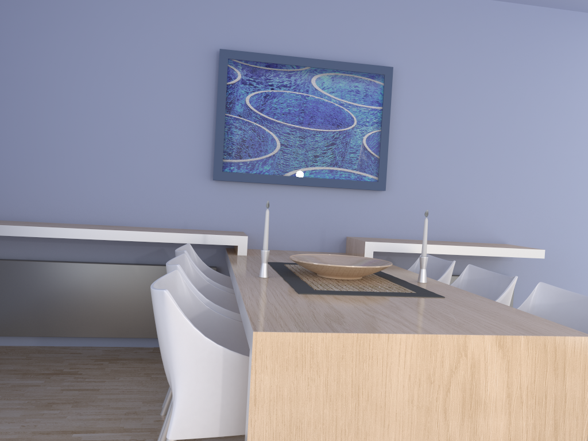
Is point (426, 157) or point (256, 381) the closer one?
point (256, 381)

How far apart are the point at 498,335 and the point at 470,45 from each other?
3.04 m

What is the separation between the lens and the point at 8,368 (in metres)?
2.99

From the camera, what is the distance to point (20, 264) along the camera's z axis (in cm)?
334

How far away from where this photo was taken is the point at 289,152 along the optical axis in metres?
3.61

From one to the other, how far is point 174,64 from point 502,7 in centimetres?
251

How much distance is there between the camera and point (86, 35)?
342 centimetres

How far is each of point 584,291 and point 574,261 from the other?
268mm

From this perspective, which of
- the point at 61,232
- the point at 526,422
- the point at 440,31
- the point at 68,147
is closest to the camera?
the point at 526,422

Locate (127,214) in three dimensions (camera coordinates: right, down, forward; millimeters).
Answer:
(-1150, -42, 3511)

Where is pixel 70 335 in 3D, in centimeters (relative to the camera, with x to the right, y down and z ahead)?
(-150, 77, 340)

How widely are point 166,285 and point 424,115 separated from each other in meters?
2.70

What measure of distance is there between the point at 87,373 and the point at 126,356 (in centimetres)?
37

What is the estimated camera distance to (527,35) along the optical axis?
12.9 feet

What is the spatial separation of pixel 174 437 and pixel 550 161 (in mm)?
3658

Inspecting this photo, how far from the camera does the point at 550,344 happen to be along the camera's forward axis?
147 cm

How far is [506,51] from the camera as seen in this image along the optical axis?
392 centimetres

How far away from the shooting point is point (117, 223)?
3.50m

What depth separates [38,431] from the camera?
2228 mm

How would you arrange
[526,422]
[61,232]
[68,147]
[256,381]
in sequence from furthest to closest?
[68,147]
[61,232]
[526,422]
[256,381]

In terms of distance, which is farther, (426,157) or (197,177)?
(426,157)

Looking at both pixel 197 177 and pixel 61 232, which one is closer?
pixel 61 232

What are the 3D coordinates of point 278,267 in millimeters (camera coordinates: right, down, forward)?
(-80, 246, 2672)
